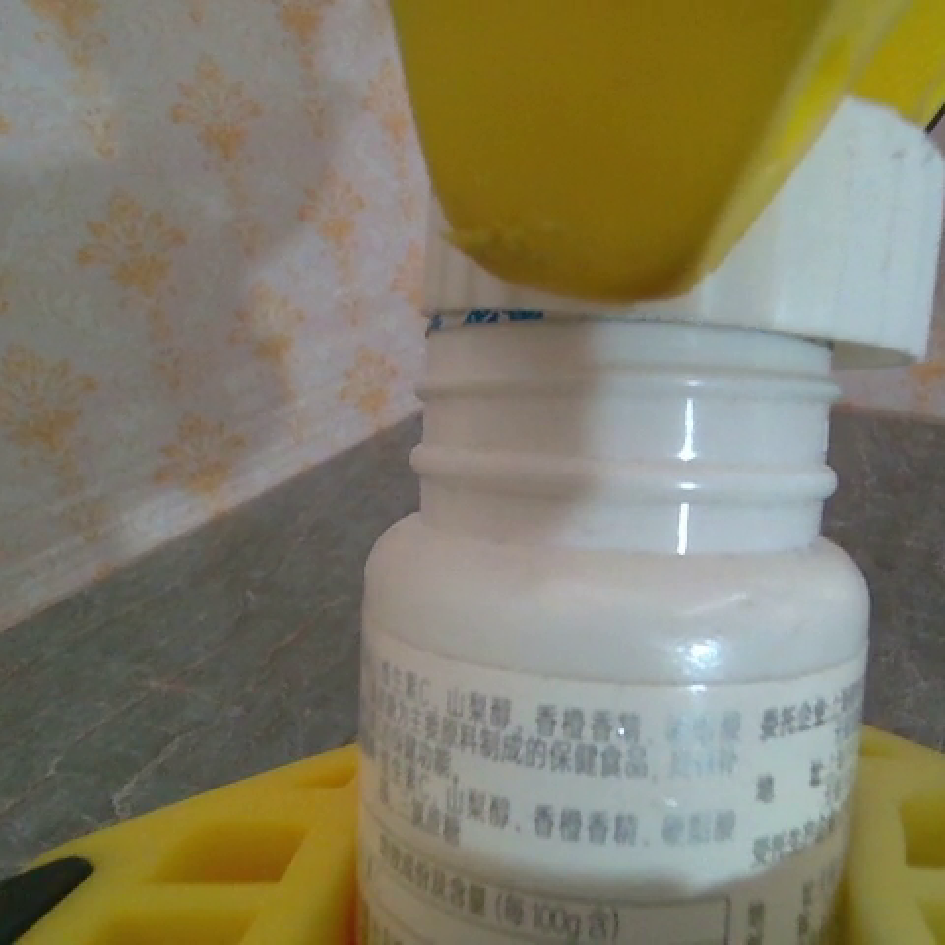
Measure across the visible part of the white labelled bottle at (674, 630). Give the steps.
Actual size ≈ 4.0 cm
Opposite edges: (363, 626), (867, 634)
Size in pixels = √((867 − 363)² + (634 − 626)²) = 504 px
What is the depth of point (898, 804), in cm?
6.7
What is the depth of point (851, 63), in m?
0.041
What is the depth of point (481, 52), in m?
0.044
